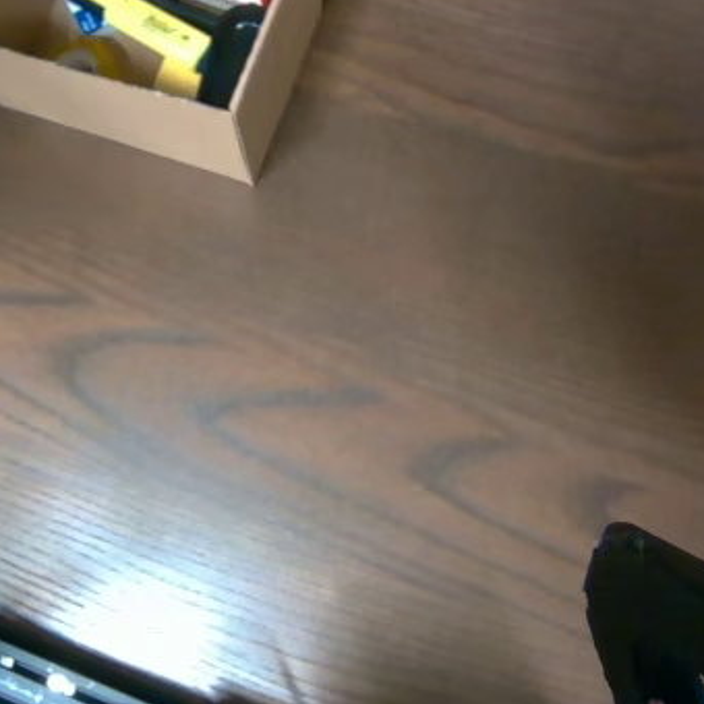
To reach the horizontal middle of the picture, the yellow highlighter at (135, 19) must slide right.
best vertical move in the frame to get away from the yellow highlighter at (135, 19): down
